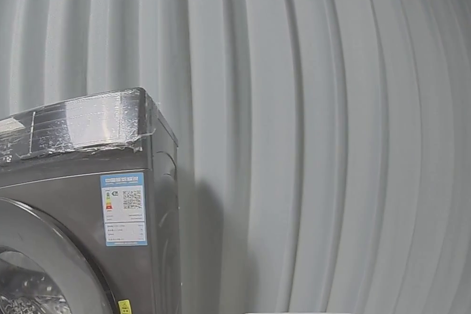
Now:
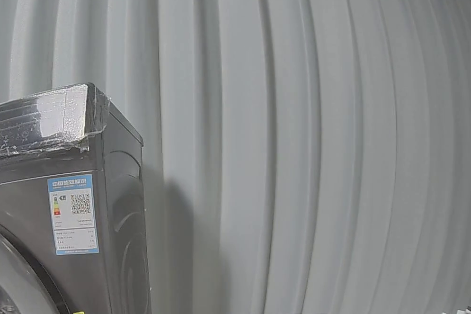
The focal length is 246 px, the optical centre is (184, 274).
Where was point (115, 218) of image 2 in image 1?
[159, 214]
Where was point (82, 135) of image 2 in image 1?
[136, 136]
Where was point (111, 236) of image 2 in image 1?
[156, 230]
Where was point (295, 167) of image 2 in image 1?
[323, 169]
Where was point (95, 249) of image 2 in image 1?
[144, 242]
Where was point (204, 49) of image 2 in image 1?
[235, 53]
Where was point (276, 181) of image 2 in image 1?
[304, 182]
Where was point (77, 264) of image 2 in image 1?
[127, 256]
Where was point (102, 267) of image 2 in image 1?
[149, 259]
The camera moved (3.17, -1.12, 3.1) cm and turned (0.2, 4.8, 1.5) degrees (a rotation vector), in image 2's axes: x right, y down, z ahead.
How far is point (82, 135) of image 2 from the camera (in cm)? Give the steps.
Same point in image 1: (136, 136)
Lens distortion: too large to triangulate
Estimated depth ≈ 27.5 cm
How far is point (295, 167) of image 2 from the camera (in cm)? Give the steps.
Same point in image 1: (323, 169)
Lens distortion: too large to triangulate
Estimated depth ≈ 81.3 cm
